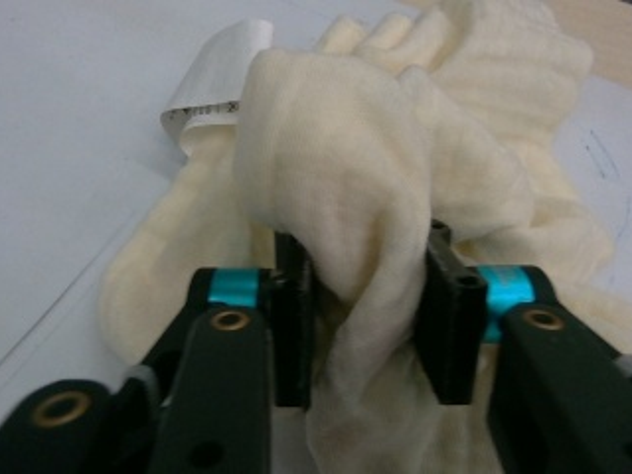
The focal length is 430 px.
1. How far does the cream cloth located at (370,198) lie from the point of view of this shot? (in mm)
Depth: 81 millimetres.
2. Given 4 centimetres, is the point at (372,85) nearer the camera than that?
no
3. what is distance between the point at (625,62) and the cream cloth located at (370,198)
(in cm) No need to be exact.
My estimate is 17 centimetres.
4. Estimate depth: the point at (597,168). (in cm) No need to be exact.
Close to 14 centimetres.
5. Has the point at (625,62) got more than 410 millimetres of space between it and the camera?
no
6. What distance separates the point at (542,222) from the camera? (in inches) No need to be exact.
It's roughly 4 inches from the lens.
